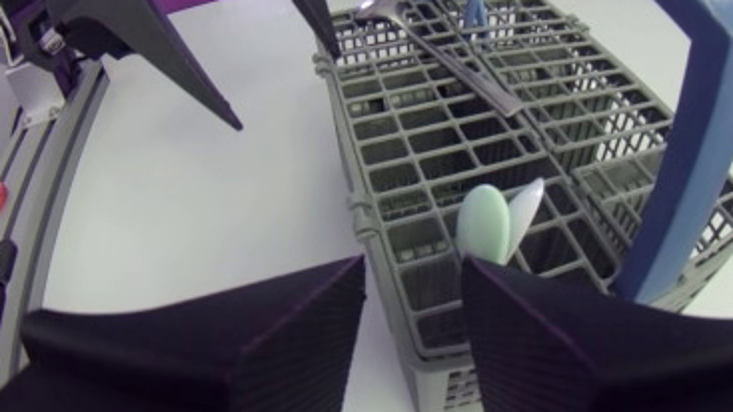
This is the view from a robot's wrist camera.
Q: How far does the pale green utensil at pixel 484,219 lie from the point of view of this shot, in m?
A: About 0.119 m.
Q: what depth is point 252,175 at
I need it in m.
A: About 0.345 m.
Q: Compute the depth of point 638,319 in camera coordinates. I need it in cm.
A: About 5.2 cm.
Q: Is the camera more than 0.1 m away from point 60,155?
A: Yep.
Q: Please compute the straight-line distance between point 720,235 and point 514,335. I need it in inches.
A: About 4.8 in.
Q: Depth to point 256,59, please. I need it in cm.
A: About 46.3 cm.
